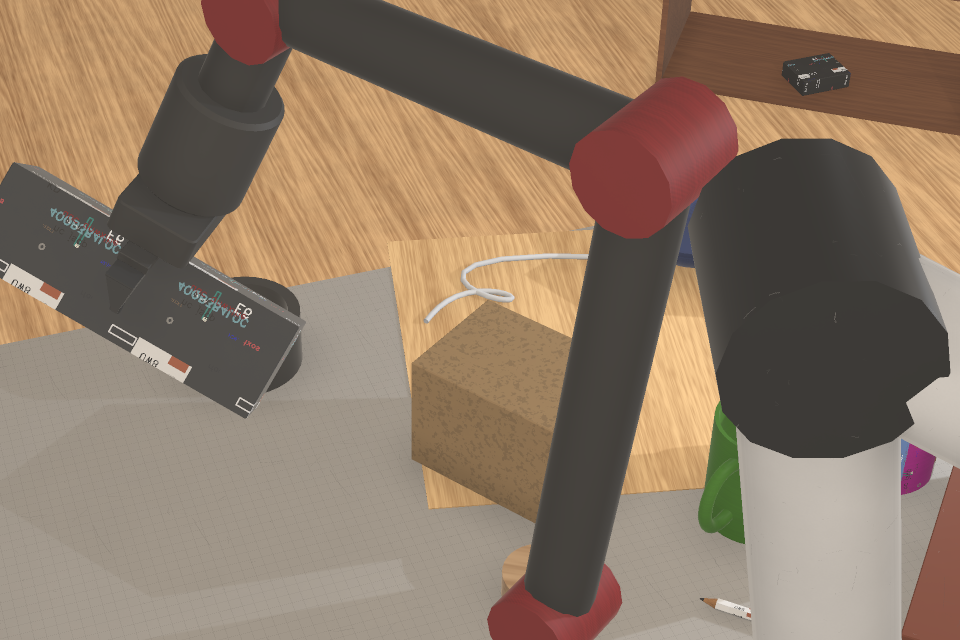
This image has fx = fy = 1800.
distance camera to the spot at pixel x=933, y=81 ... 3.1 m
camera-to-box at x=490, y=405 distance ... 1.3 m
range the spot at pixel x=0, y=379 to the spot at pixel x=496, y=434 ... 0.4 m
